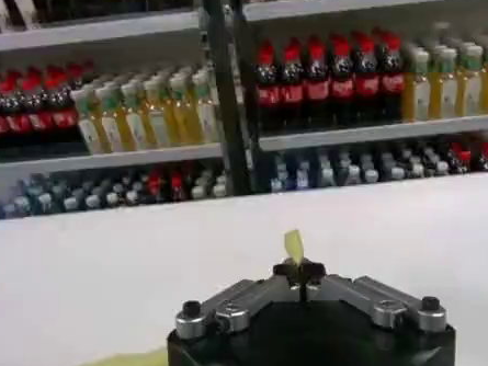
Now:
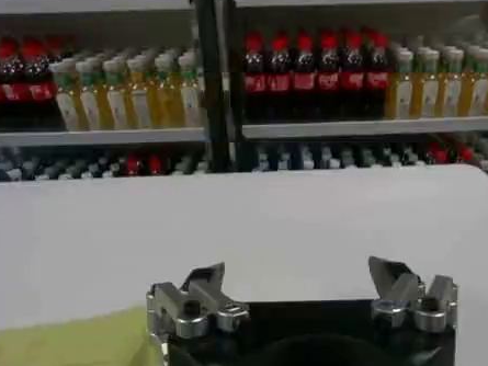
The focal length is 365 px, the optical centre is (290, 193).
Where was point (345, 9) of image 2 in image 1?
[356, 12]
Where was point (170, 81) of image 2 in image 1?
[186, 99]
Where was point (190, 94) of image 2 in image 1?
[205, 111]
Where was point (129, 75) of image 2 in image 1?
[146, 96]
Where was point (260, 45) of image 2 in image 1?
[272, 57]
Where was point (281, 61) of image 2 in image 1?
[294, 72]
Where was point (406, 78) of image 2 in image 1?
[423, 79]
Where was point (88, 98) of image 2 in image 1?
[108, 121]
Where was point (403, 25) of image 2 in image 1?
[416, 23]
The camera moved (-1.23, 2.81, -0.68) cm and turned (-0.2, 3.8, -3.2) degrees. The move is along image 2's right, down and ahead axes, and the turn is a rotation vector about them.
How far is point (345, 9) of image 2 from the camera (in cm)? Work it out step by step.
Match in image 1: (356, 12)
Lens distortion: small
Corrected for the turn = (356, 12) rotated by (0.2, -3.8, 3.2) degrees = (341, 16)
Parallax in y = 16 − 9 = 7 px, too small to triangulate
Estimated depth ≈ 123.7 cm
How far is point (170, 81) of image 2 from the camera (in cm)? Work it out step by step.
Match in image 1: (186, 99)
Lens distortion: small
Corrected for the turn = (186, 99) rotated by (0.2, -3.8, 3.2) degrees = (165, 89)
Parallax in y = 89 − 81 = 8 px, too small to triangulate
Estimated depth ≈ 105.7 cm
